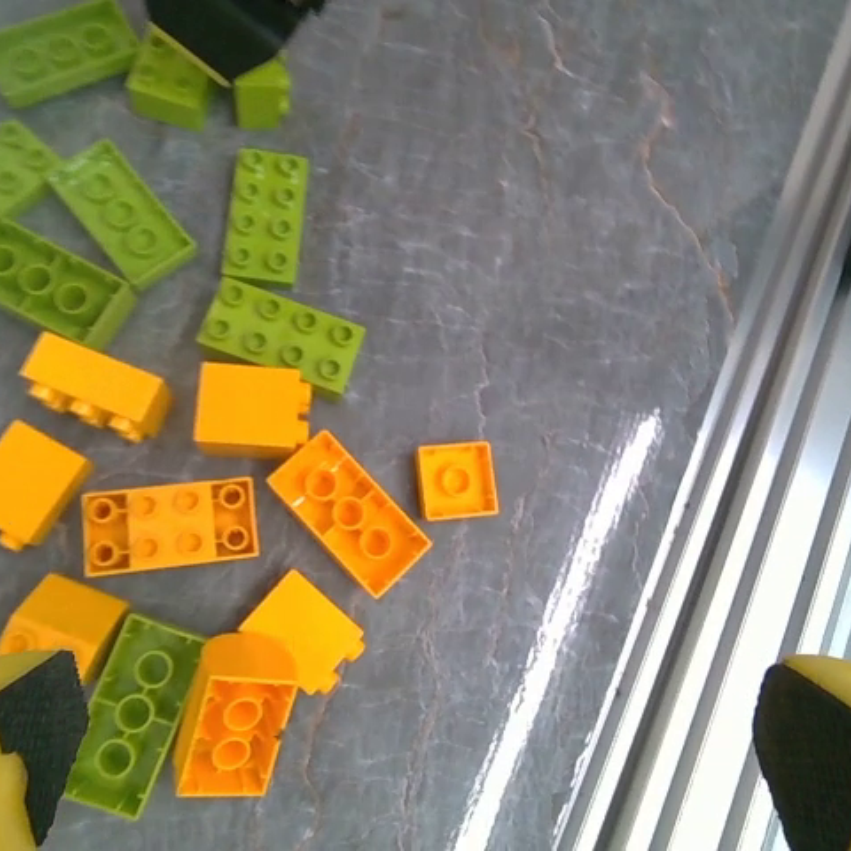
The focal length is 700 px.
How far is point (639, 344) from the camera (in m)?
0.34
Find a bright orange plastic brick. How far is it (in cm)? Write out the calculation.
Location: (332, 495)
Endpoints: (294, 455), (403, 572)
Span in the image = sqrt((403 - 294)^2 + (572 - 455)^2) = 160 px
Physical span: about 6.4 cm
Depth = focal length * physical span / span in the image = 700 * 6.4 / 160 = 28.0 cm
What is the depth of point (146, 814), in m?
0.26
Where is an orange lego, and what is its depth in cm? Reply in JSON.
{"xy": [27, 477], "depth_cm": 26.5}
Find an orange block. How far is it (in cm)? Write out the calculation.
Location: (240, 699)
Endpoints: (185, 706), (281, 730)
Span in the image = sqrt((281 - 185)^2 + (730 - 706)^2) = 99 px
Physical span: about 3.5 cm
Depth = focal length * physical span / span in the image = 700 * 3.5 / 99 = 24.7 cm
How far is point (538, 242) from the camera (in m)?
0.35
